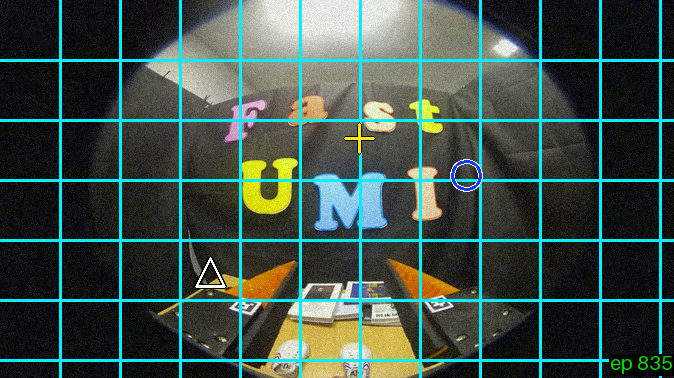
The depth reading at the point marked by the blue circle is 70.5 centimeters.
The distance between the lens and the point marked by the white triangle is 81.3 centimeters.
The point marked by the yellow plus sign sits 85.0 centimeters from the camera.
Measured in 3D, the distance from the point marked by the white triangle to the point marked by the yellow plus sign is 137.7 centimeters.
